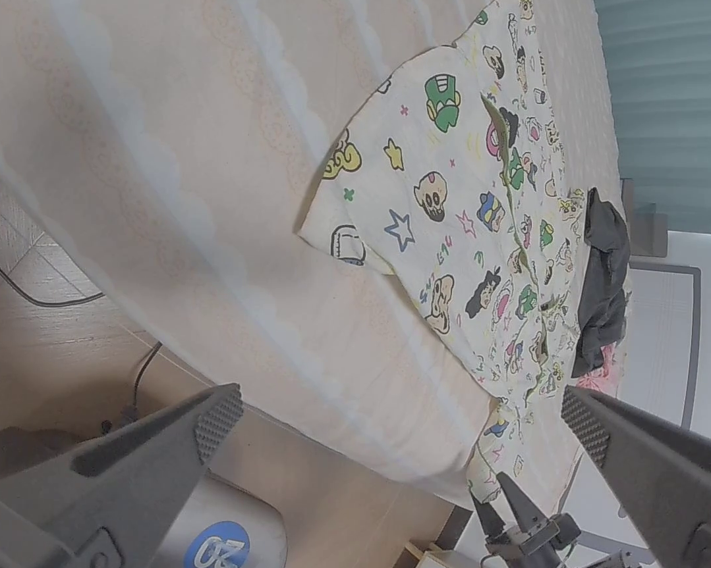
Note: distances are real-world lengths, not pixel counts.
<question>How much is the distance from the spot at (253, 36) to the spot at (406, 20)? Round it.</question>
<answer>14cm</answer>
<question>How much is the distance from the spot at (417, 31) to the spot at (179, 382)? Round it.</question>
<answer>63cm</answer>
<question>How much is the distance from the spot at (185, 183) to the spot at (488, 490)? Round it.</question>
<answer>47cm</answer>
<question>The spot at (253, 36) vs the spot at (417, 31), which is nearer the lens?</question>
<answer>the spot at (253, 36)</answer>
<question>Give me the depth of the spot at (488, 490). Round it.</question>
<answer>40cm</answer>
